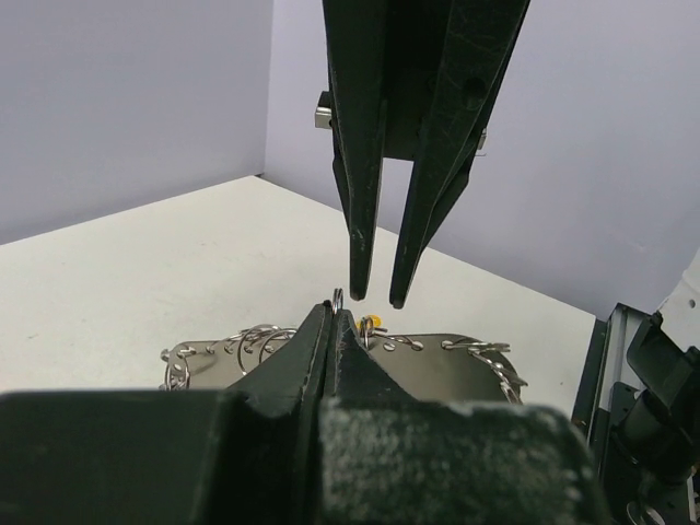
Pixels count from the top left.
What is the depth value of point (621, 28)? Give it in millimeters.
547 mm.
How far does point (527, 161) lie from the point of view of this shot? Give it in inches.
26.2 in.
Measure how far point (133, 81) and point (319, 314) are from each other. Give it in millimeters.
671 mm.
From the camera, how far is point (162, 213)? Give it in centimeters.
71.2 cm.
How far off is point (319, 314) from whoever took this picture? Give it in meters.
0.134 m.
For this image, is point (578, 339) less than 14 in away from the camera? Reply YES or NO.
NO.
